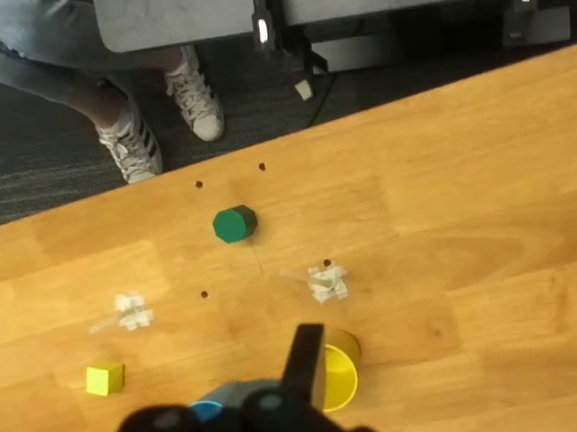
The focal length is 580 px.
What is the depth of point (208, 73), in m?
1.381
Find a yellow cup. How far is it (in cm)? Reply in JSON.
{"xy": [340, 377], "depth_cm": 66.6}
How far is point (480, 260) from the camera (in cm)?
64.8
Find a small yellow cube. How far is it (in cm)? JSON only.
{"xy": [105, 379], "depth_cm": 72.3}
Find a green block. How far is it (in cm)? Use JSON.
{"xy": [234, 225], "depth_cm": 64.2}
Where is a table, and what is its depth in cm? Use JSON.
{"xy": [573, 187], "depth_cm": 61.5}
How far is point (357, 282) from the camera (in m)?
0.676
